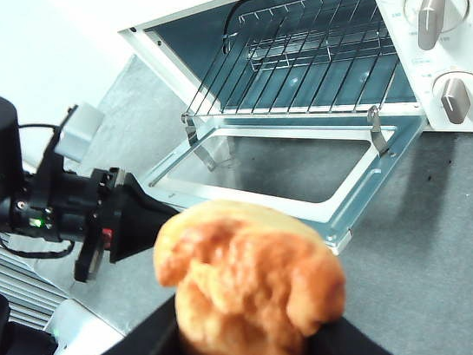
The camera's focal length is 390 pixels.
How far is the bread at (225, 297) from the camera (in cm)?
8.8
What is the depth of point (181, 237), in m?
0.09
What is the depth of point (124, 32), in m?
0.42
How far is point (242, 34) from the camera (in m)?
0.53
